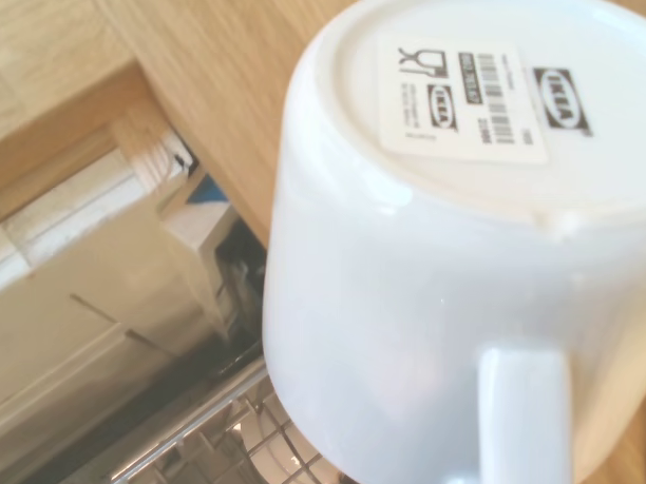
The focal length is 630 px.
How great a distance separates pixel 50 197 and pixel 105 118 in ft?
0.12

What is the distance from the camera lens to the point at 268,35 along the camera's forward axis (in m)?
0.23

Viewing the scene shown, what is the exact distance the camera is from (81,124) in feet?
0.74

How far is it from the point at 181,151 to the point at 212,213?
1.11 inches

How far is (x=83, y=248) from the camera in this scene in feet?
0.82

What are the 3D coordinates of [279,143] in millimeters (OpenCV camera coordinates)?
(-15, -34, 217)

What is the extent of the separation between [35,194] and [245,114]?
0.270 ft

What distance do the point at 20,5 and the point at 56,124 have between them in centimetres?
4.2

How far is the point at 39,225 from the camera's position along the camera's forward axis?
234mm

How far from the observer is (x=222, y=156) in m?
0.21

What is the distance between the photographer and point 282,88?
22.2cm

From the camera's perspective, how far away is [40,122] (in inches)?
8.36

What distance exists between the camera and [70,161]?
233 millimetres

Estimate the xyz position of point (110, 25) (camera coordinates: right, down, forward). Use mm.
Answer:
(-73, -74, 219)

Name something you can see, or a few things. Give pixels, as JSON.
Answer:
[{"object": "mug", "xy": [450, 249]}, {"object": "wire rack", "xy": [187, 449]}]
